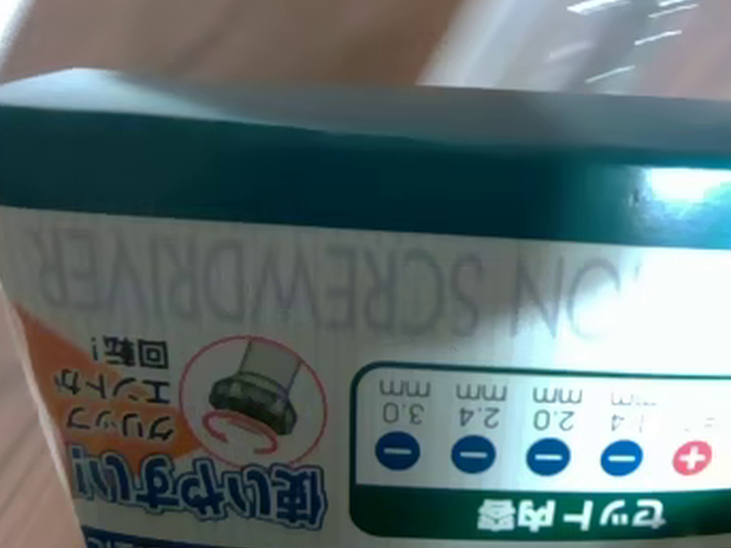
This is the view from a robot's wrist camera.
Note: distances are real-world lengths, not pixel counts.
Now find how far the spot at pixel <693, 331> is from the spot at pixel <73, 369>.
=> Roughly 5.1 centimeters.
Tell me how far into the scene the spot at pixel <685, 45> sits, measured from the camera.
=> Roughly 27.0 centimeters.
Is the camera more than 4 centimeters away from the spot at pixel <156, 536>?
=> Yes
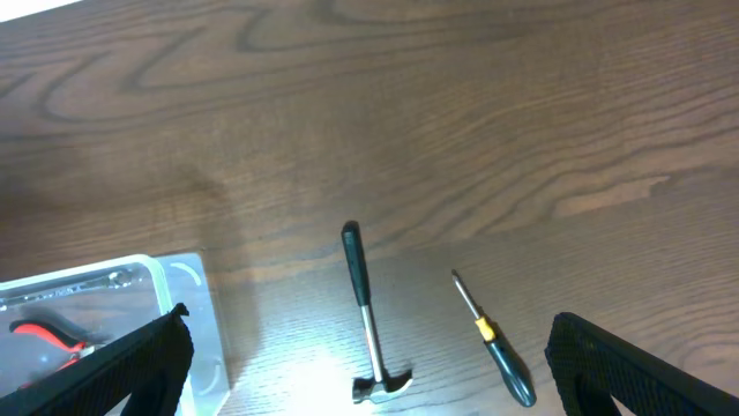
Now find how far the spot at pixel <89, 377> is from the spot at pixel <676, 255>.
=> Roughly 48.1 centimeters.
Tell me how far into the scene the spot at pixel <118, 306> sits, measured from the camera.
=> Roughly 41.8 centimeters.
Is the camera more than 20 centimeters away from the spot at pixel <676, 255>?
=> Yes
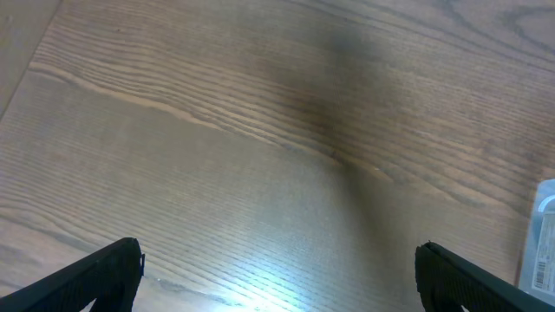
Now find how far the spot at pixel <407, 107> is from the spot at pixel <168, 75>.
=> Roughly 31.2 centimeters.
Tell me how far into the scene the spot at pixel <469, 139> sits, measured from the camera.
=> Roughly 33.9 centimeters.
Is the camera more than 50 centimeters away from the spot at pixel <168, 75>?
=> No
